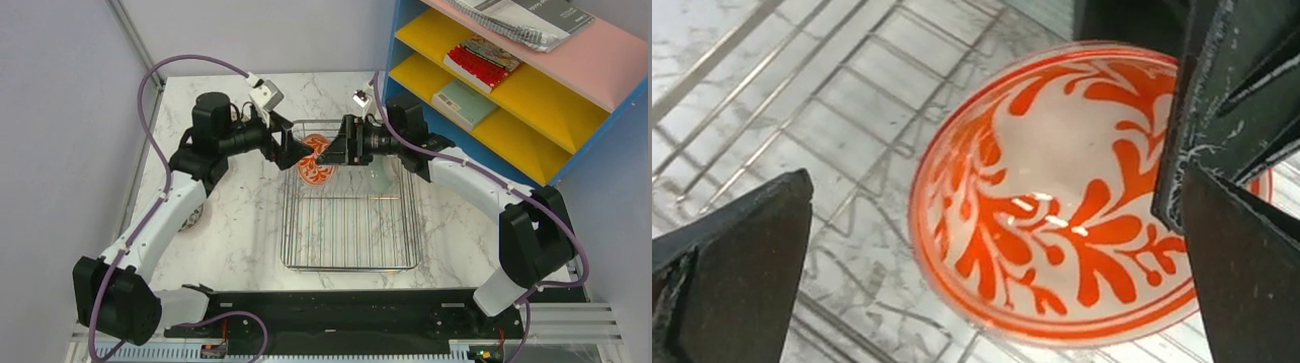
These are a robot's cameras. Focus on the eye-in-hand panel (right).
Query: Gripper aimed at the bowl seen at column 1043, row 257, within 0.05 m? Yes or no?
Result: no
Query: Does the TCP fall short of the bowl seen at column 1043, row 257 after 0.037 m along its heading? Yes or no?
Result: no
